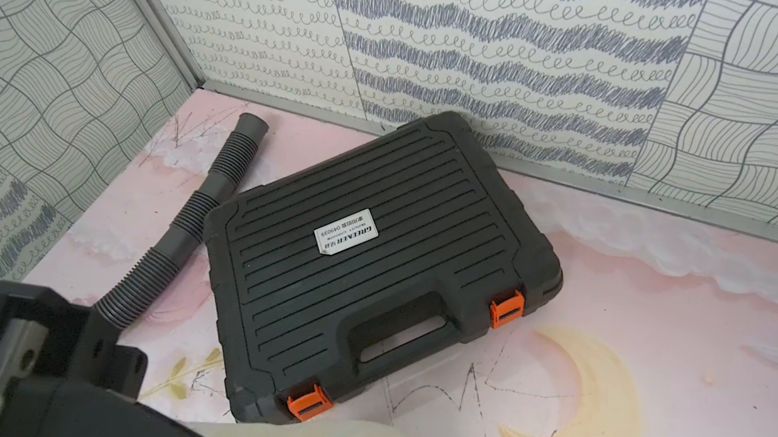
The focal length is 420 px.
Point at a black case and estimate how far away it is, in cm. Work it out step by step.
Position in the image: (392, 291)
Edges: (218, 329), (520, 199)
Span in the image = sqrt((520 - 218)^2 + (329 - 199)^2) = 329 px
True span ≈ 36.1 cm
Depth = focal length * true span / span in the image = 420 * 36.1 / 329 = 46.1 cm
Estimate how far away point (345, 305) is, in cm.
44.7
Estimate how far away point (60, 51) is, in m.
0.644
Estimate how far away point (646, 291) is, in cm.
49.0
